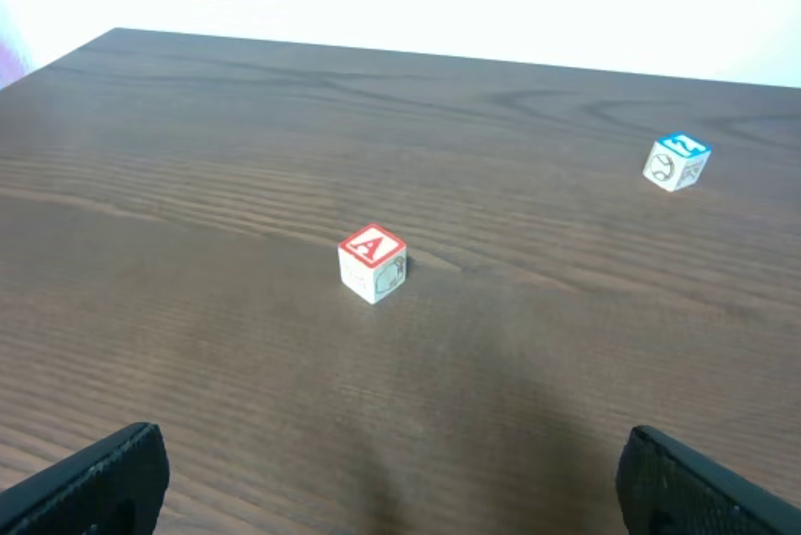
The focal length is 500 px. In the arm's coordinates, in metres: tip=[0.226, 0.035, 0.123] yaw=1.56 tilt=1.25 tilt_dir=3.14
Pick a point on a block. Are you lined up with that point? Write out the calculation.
Block: at (373, 249)
Spot straight below the gripper: below the image
Error right in the image ≈ -0.009 m
Error up in the image ≈ 0.173 m
Image right, in the arm's axes = (cos(yaw), sin(yaw)) = (cos(1.56), sin(1.56)) = (0.011, 1.000)
Image up, in the arm's axes = (-sin(yaw), cos(yaw)) = (-1.000, 0.011)
Move = error right × image right + error up × image up = -0.009 × (0.011, 1.000) + 0.173 × (-1.000, 0.011) = (-0.173, -0.007) m
Goal = tip + move = (0.226, 0.035) + (-0.173, -0.007) = (0.053, 0.028) m
Distance to move = √((-0.173)² + (-0.007)²) = 0.173 m
Lined up (within 0.02 m)? 0.173 ≥ 0.02, so no
